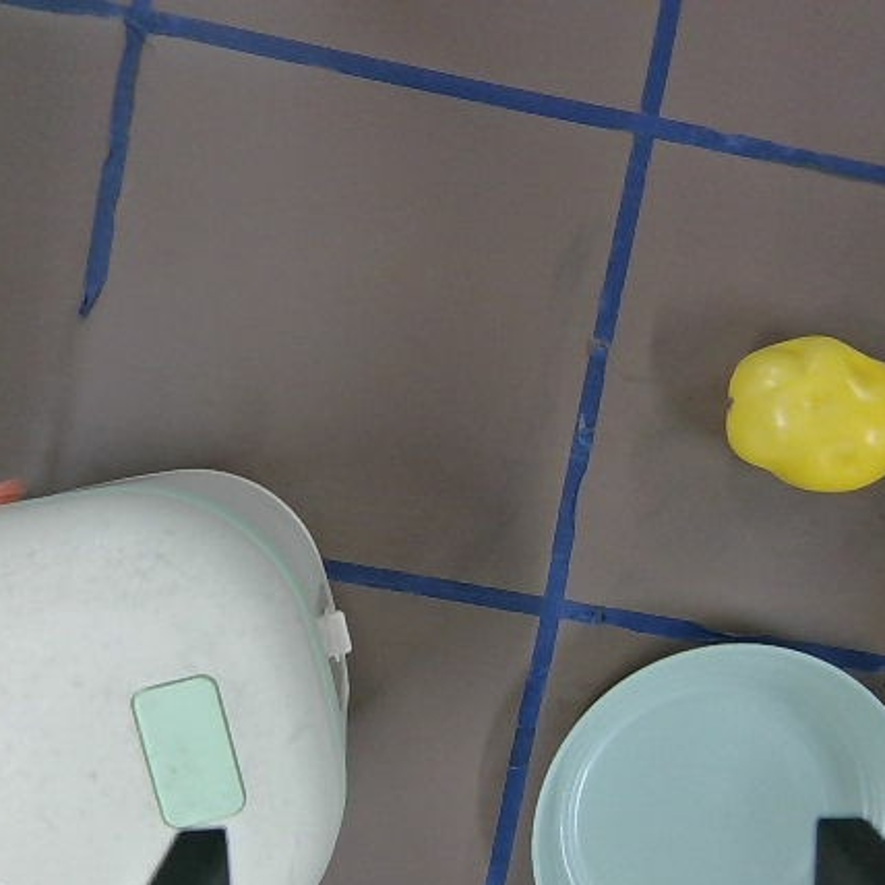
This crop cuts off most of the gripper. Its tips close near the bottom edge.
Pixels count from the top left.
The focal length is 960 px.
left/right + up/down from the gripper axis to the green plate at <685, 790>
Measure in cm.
In the gripper's frame, pointing the fingers straight at the green plate at <685, 790> calls for a shift of 11.0 cm to the right and 12.3 cm down.

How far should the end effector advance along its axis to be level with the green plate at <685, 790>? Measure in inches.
Looks like 12.6 in.

